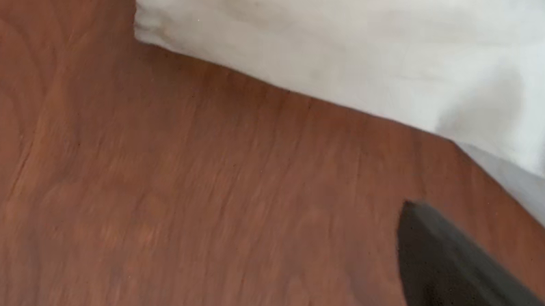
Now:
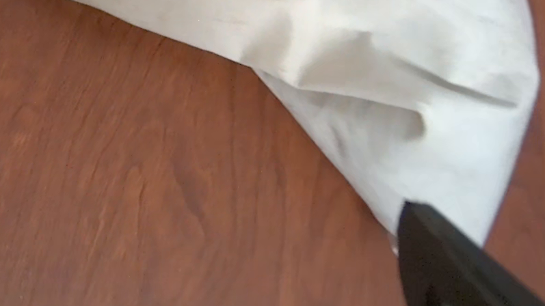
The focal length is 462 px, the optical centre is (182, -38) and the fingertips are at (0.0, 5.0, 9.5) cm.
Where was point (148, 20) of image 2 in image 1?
[297, 80]
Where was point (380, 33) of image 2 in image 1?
out of view
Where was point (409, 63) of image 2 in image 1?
out of view
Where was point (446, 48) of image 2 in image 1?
out of view
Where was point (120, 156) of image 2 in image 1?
[274, 261]
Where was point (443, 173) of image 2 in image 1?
out of view
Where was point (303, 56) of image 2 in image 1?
out of view
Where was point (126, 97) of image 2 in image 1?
[273, 178]
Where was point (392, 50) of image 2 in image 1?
out of view
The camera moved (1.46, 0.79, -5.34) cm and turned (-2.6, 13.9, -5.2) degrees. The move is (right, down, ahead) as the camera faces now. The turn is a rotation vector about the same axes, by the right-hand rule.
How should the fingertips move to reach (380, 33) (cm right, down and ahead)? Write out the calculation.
Same point in image 1: out of view, so can't triangulate
Estimated depth ≈ 22.2 cm
Right of the camera ≈ 9.5 cm
Down from the camera ≈ 3.2 cm
Offset = (right, down, depth) − fingertips = (9.5, 3.2, 22.2) − (0.0, 5.0, 9.5) = (9.5, -1.8, 12.7) cm
Would the fingertips close on that exact spot? no
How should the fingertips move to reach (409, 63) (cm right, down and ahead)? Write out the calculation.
Same point in image 1: out of view, so can't triangulate
Estimated depth ≈ 21.4 cm
Right of the camera ≈ 10.5 cm
Down from the camera ≈ 4.4 cm
Offset = (right, down, depth) − fingertips = (10.5, 4.4, 21.4) − (0.0, 5.0, 9.5) = (10.5, -0.6, 11.9) cm
Would the fingertips close on that exact spot? no
